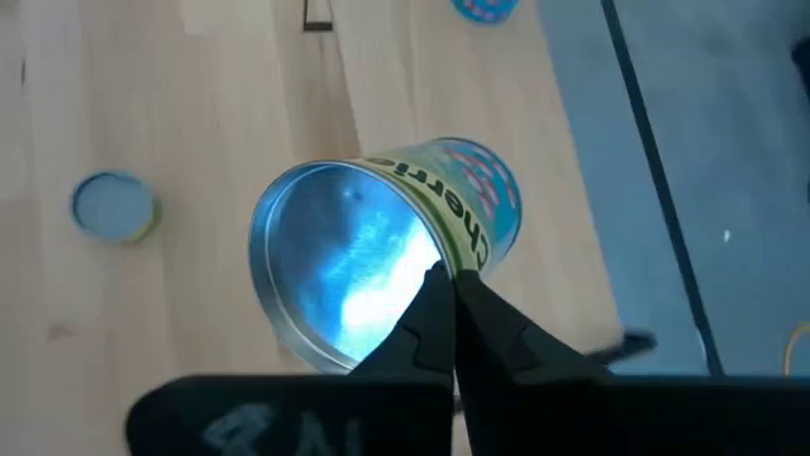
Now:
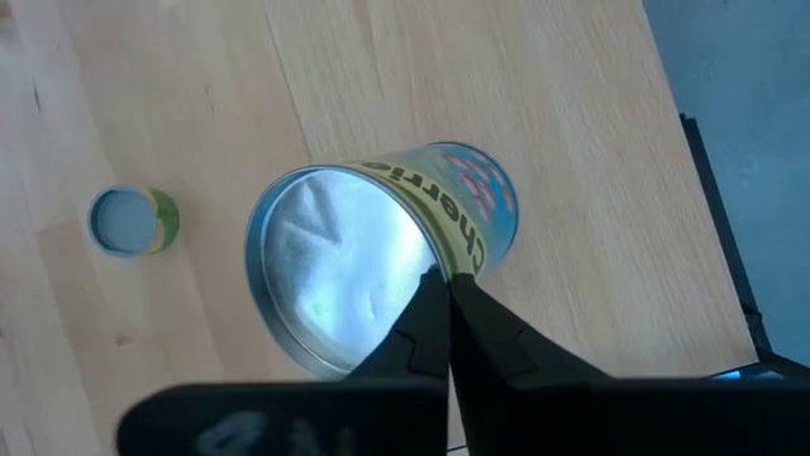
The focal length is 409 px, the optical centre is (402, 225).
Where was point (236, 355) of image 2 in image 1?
[195, 352]
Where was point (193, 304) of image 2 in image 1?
[157, 298]
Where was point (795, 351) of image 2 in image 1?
hidden
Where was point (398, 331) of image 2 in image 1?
on the gripper
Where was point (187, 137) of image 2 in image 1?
[186, 142]
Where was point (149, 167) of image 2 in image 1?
[139, 162]
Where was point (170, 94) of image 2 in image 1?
[175, 102]
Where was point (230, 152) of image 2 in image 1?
[226, 163]
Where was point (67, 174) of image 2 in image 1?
[38, 151]
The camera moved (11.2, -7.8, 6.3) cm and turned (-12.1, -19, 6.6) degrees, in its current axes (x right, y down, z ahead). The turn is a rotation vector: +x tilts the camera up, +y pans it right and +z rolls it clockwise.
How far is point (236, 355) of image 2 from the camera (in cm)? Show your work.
In image 1: (195, 352)
Lens distortion: small
Without the rotation = (195, 352) rotated by (12.1, 19, -6.6) degrees = (360, 266)
Shift in x = 360 - 236 = 124 px
Pixels from centre = 360 - 402 = -42 px
Depth = (focal length · move right - pixels from centre · move ahead) / shift = (409 · 11.2 - (-42) · 6.3) / 124 = (4580.8 - (-264.6)) / 124 = 4845.4 / 124 = 39.1 cm
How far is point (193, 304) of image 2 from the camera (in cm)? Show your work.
In image 1: (157, 298)
Lens distortion: small
Without the rotation = (157, 298) rotated by (12.1, 19, -6.6) degrees = (322, 223)
Shift in x = 322 - 193 = 129 px
Pixels from centre = 322 - 402 = -80 px
Depth = (focal length · move right - pixels from centre · move ahead) / shift = (409 · 11.2 - (-80) · 6.3) / 129 = (4580.8 - (-504)) / 129 = 5084.8 / 129 = 39.4 cm
